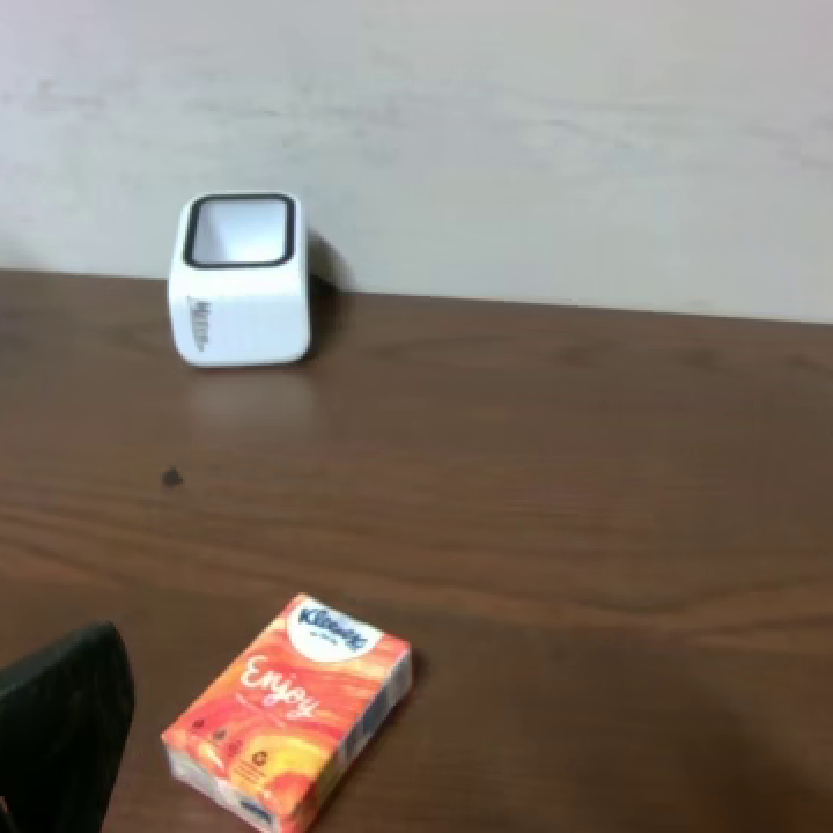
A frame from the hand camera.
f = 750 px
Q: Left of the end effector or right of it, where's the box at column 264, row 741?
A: The answer is left.
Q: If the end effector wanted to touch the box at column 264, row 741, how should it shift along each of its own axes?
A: It's 76 millimeters to the left, 126 millimeters down and 104 millimeters forward in the gripper's frame.
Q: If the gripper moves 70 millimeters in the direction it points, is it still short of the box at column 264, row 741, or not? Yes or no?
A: Yes.
